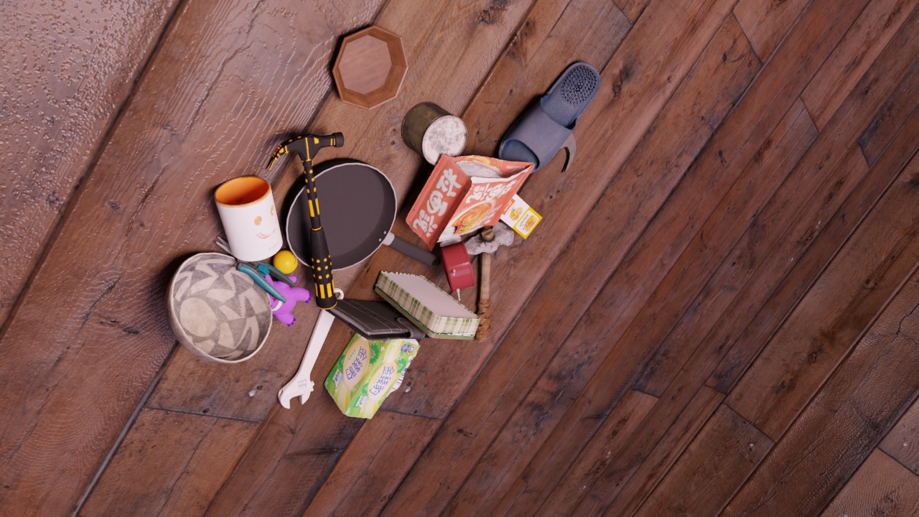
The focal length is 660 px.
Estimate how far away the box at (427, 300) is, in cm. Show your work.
Edge pixels: (382, 271), (472, 338)
Actual size across the line of sight: about 21.2 cm
Size in the image = sqrt((472 - 382)^2 + (338 - 271)^2) = 112 px
Distance = focal length * actual size / size in the image = 660 * 21.2 / 112 = 124.9 cm
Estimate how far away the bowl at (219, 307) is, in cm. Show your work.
Edge pixels: (219, 253), (220, 363)
Actual size across the line of sight: about 17.2 cm
Size in the image = sqrt((220 - 219)^2 + (363 - 253)^2) = 110 px
Distance = focal length * actual size / size in the image = 660 * 17.2 / 110 = 103.2 cm
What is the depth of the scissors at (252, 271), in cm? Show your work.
Edge pixels: (216, 243), (284, 296)
Actual size across the line of sight: about 14.0 cm
Size in the image = sqrt((284 - 216)^2 + (296 - 243)^2) = 86 px
Distance = focal length * actual size / size in the image = 660 * 14.0 / 86 = 107.4 cm
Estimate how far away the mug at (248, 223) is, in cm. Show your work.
Edge pixels: (239, 176), (260, 260)
Actual size across the line of sight: about 13.3 cm
Size in the image = sqrt((260 - 239)^2 + (260 - 176)^2) = 87 px
Distance = focal length * actual size / size in the image = 660 * 13.3 / 87 = 100.9 cm
